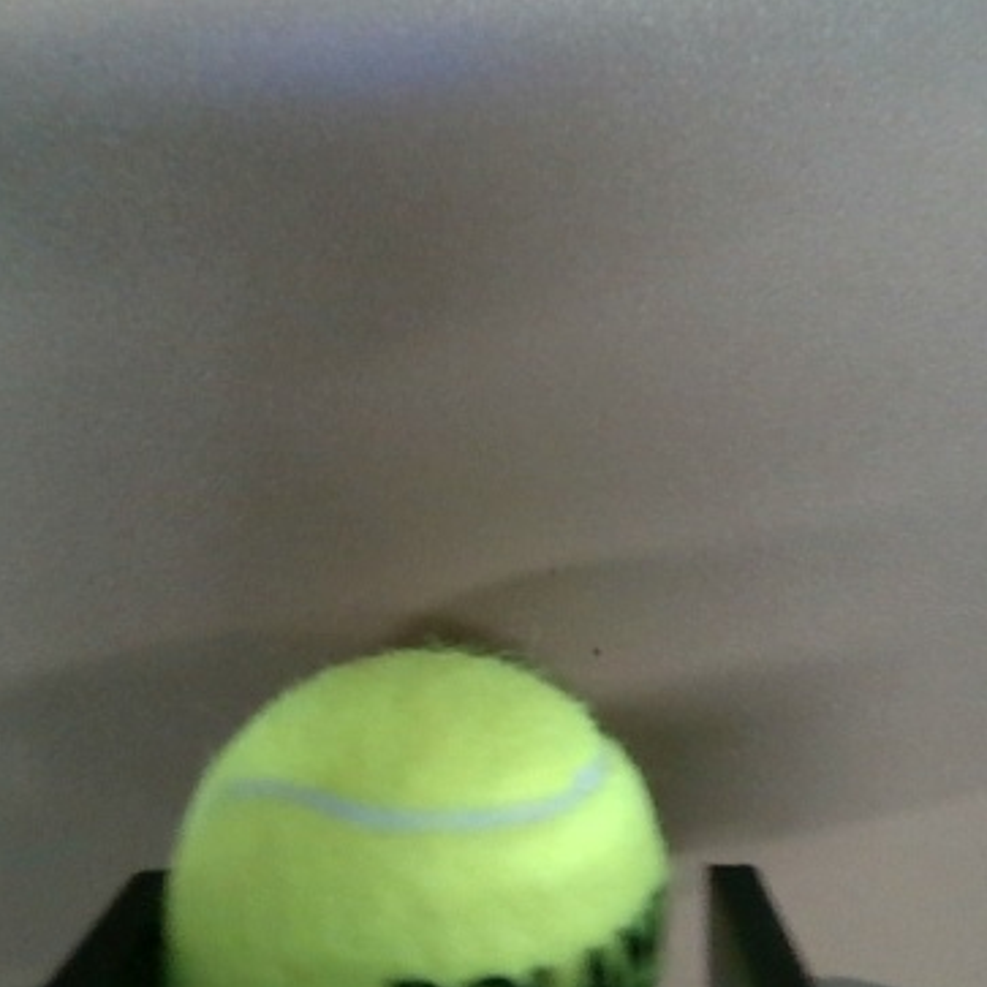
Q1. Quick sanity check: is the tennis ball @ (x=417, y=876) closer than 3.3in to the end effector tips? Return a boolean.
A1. True

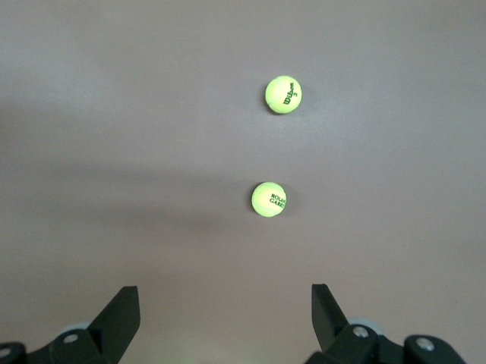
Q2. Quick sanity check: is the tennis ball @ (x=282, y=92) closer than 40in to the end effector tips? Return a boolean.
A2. True

